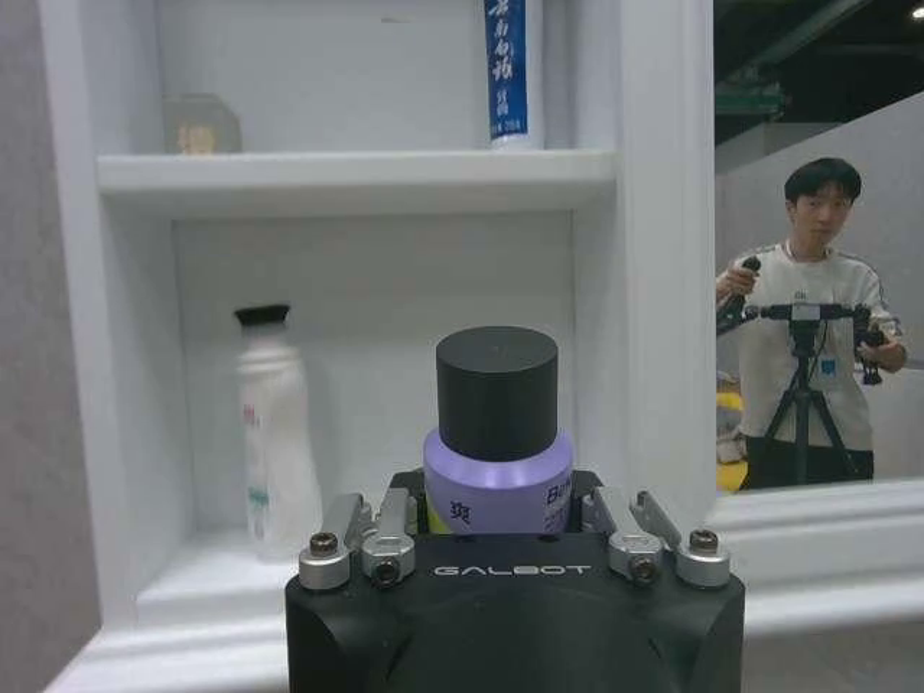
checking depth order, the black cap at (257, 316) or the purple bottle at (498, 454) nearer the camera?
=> the purple bottle
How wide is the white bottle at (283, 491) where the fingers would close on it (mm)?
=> 33 mm
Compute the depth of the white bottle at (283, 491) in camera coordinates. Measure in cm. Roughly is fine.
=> 32 cm
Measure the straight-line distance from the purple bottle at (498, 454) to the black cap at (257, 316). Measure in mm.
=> 201 mm
